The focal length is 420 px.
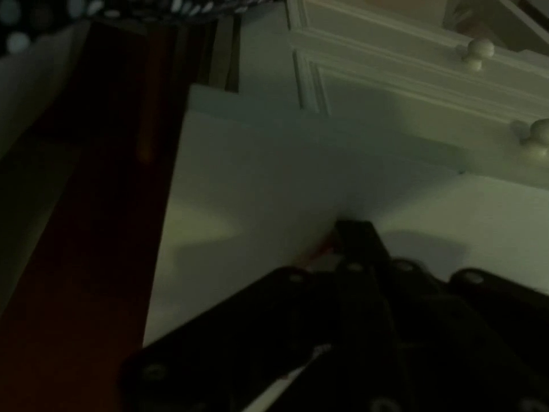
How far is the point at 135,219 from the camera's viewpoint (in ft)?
0.958

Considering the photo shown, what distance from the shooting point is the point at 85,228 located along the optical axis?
27.6cm

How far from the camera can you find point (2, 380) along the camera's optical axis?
8.06 inches

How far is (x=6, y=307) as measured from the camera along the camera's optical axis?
0.227m

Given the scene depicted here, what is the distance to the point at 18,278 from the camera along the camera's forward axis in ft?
0.806

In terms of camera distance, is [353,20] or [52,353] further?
[353,20]

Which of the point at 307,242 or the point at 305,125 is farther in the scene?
the point at 307,242

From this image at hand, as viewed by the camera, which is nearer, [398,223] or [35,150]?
[398,223]

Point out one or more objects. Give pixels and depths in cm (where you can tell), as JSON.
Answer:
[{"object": "wrapper", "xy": [323, 250]}, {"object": "white tabletop", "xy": [233, 171], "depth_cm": 15.0}]

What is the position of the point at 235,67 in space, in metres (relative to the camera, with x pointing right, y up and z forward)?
(-0.019, 0.068, 0.206)

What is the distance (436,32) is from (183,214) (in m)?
0.291

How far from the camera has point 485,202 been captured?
0.544ft

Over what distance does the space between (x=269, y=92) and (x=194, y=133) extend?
2.67 inches

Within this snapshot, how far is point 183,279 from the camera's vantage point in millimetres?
188

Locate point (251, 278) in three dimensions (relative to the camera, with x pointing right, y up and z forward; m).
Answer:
(-0.010, -0.033, 0.190)

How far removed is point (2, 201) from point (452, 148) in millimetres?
271

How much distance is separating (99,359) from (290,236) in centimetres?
13.3

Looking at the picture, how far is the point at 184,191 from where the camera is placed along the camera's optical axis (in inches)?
6.12
